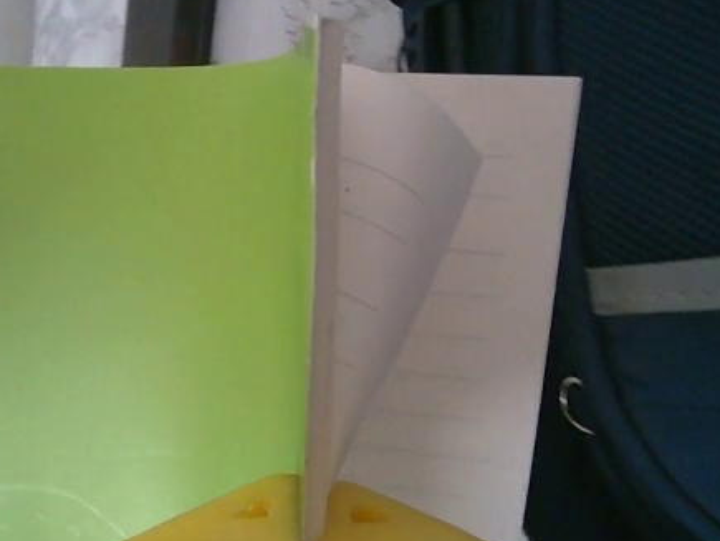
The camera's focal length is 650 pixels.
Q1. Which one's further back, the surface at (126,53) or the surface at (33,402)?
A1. surface at (126,53)

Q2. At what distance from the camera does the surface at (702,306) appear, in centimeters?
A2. 13.3

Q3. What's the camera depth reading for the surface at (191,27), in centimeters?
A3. 35.2

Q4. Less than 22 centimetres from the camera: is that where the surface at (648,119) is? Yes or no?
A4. yes

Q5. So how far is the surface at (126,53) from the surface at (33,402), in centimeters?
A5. 32.6

